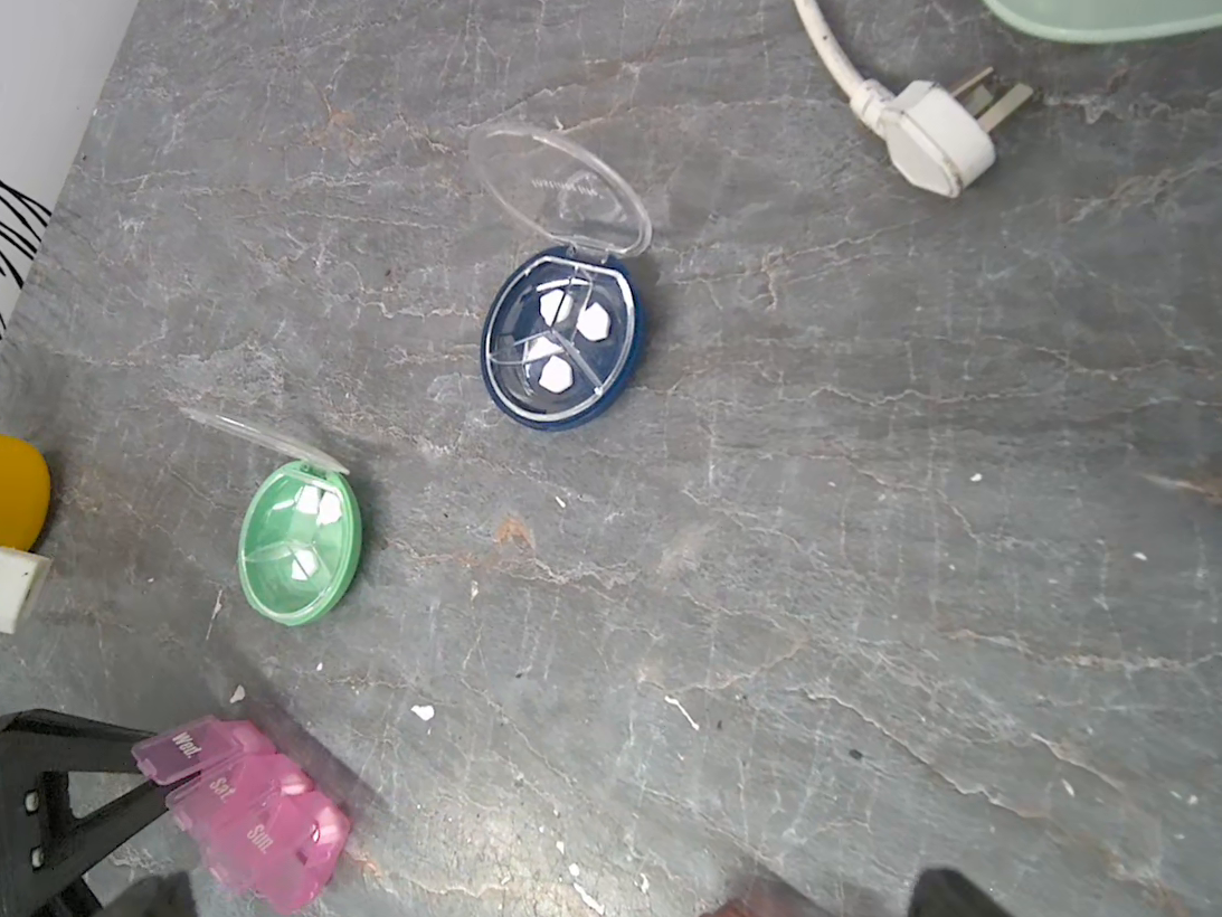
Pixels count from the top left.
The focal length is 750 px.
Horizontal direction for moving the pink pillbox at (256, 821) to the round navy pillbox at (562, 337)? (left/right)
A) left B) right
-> B
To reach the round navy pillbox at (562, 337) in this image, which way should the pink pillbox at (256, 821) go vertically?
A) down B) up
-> B
